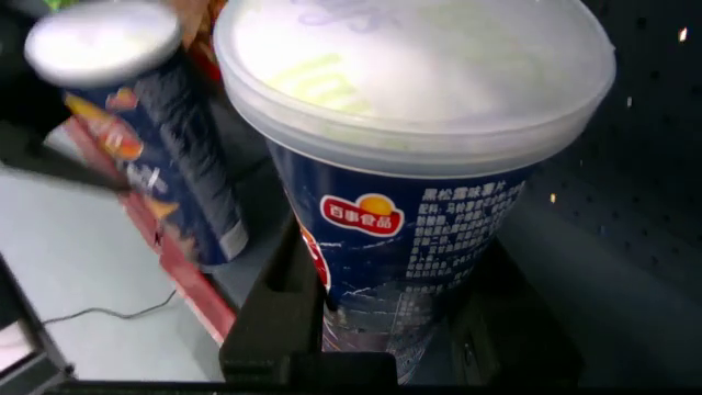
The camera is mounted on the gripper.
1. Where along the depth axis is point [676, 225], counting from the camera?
The camera is 28.3cm from point [676, 225].
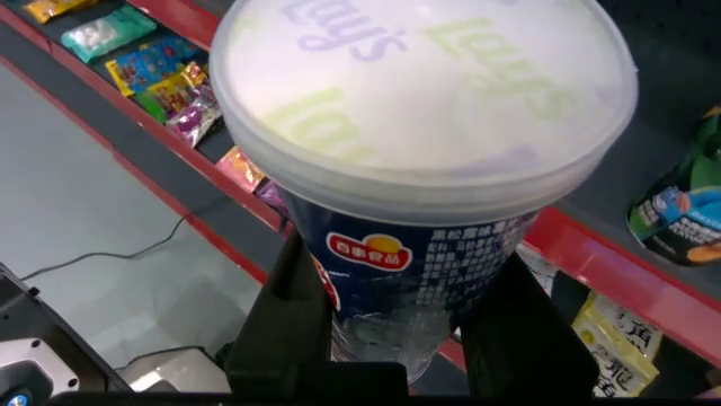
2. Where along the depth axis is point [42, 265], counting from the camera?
The camera is 116.9cm from point [42, 265].
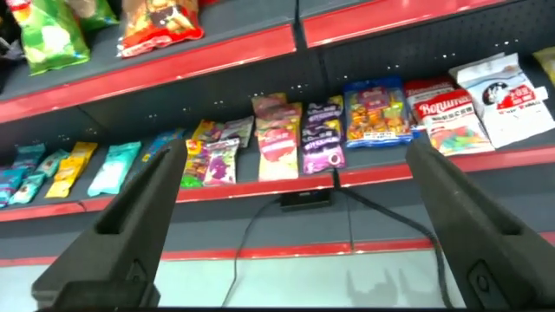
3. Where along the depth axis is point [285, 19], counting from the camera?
The camera is 42.4cm from point [285, 19].
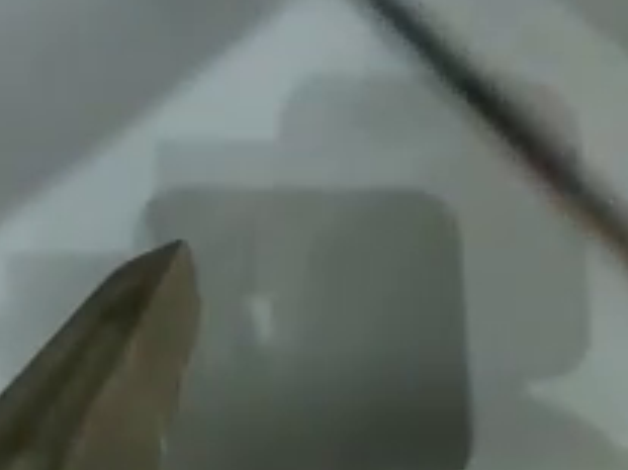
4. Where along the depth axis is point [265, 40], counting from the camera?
The camera is 16.4cm from point [265, 40].
